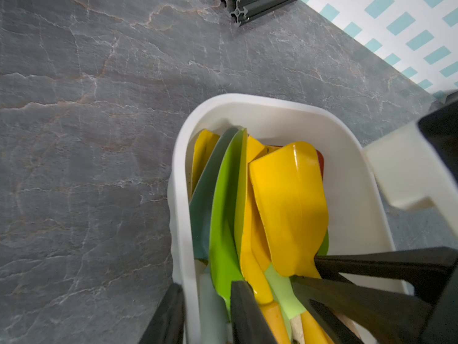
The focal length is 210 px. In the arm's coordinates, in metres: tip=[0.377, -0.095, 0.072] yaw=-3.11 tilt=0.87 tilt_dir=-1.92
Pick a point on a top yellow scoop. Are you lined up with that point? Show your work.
Top yellow scoop: pixel (290, 207)
Going straight down, the gripper lands at: (169, 280)
Error right in the picture: about 0.081 m
Error up in the picture: about 0.048 m
Picture right, in the arm's axes = (cos(yaw), sin(yaw)) = (cos(-3.11), sin(-3.11)) = (-1.000, -0.032)
Picture up, in the arm's axes = (-sin(yaw), cos(yaw)) = (0.032, -1.000)
Move = error right * picture right + error up * picture up = 0.081 * (-1.000, -0.032) + 0.048 * (0.032, -1.000) = (-0.079, -0.051) m
New position = tip + move = (0.377, -0.095) + (-0.079, -0.051) = (0.298, -0.146) m
Length of the move = sqrt((-0.079)^2 + (-0.051)^2) = 0.094 m
Lined up (within 0.02 m)? 0.094 >= 0.02, so no
